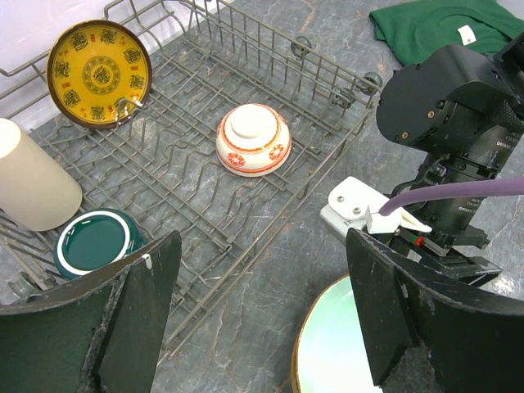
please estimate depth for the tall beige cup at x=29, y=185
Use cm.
35.2 centimetres
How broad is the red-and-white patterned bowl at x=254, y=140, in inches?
4.1 inches
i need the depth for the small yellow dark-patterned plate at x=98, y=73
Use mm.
454 millimetres
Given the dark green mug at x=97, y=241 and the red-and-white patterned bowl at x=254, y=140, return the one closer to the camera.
the dark green mug
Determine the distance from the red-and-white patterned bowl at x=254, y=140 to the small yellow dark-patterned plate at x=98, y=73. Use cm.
24.7 centimetres
